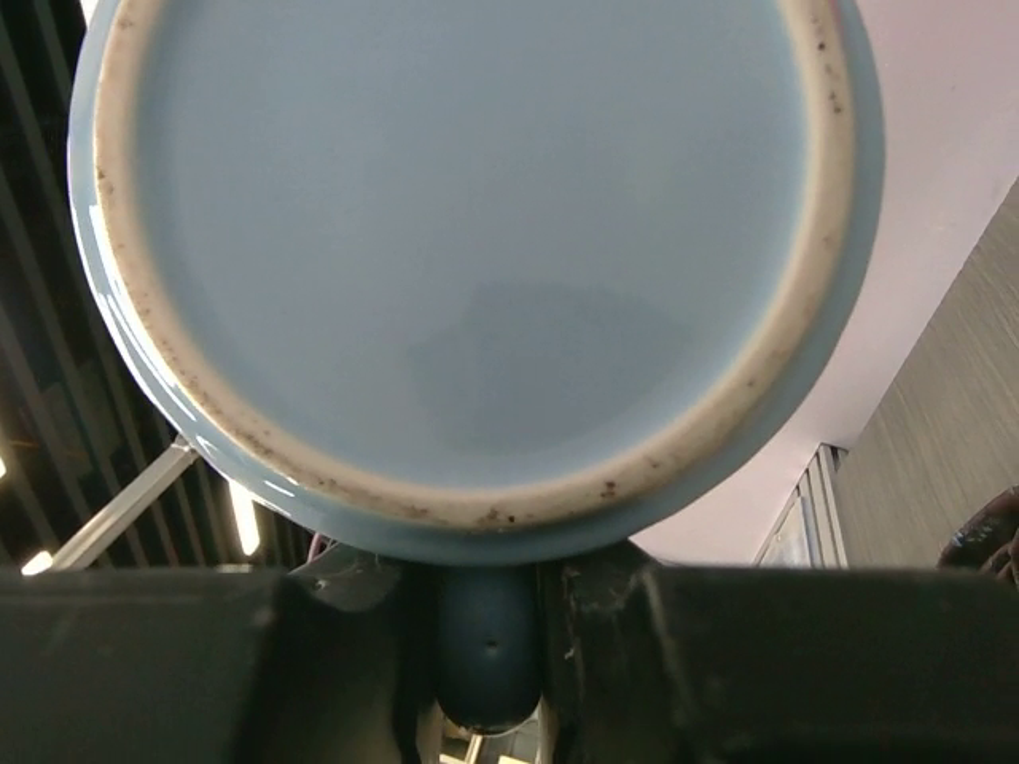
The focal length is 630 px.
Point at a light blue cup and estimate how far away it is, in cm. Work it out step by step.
Position in the image: (475, 279)
Edge pixels: (89, 282), (860, 282)
Apparent span = 860 - 89 = 771 px
Actual span ≈ 9.7 cm
Distance = focal length · actual span / apparent span = 630 · 9.7 / 771 = 7.9 cm
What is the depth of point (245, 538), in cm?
353.1
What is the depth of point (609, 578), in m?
0.075
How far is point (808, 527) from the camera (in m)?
0.729
